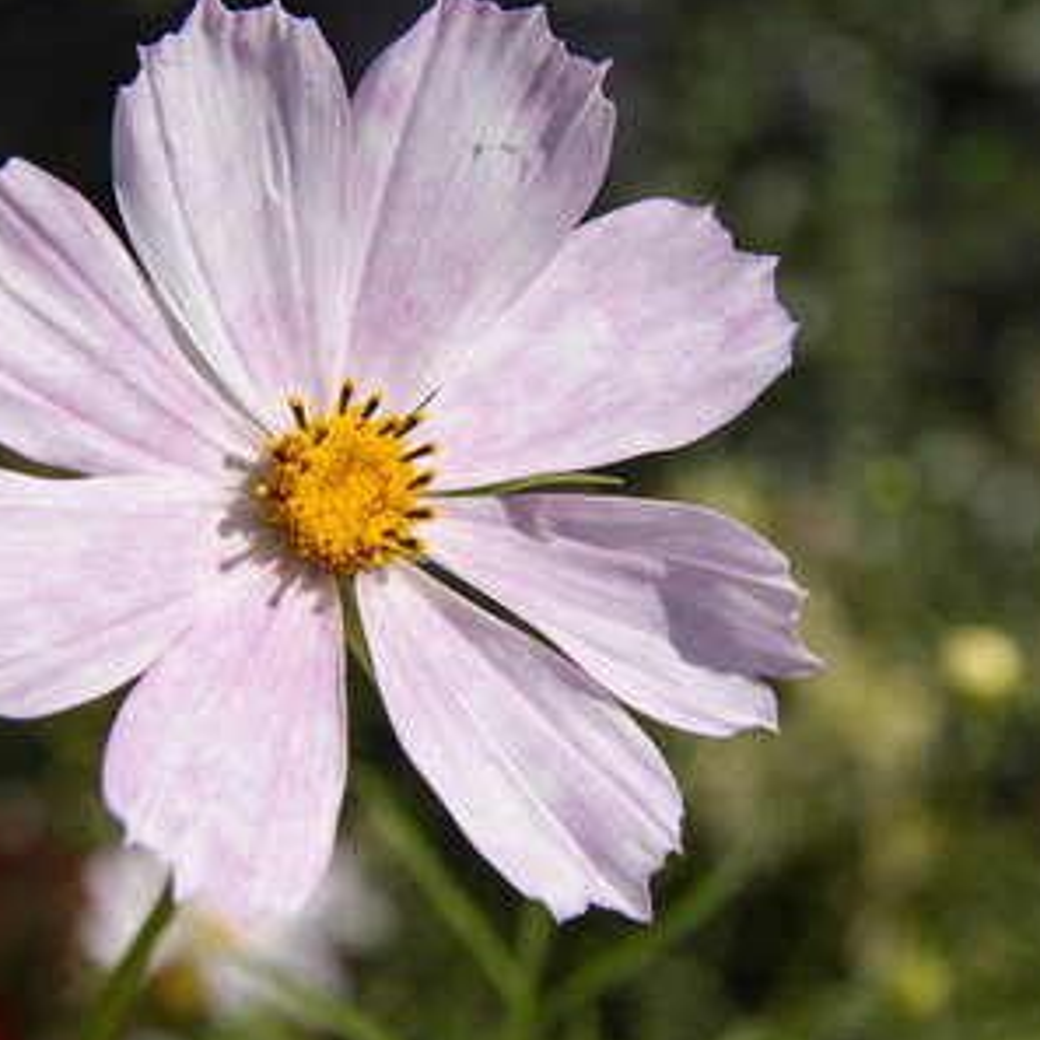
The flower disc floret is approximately 0.014 m in width.
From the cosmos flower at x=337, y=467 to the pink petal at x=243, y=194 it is 0.023 m.
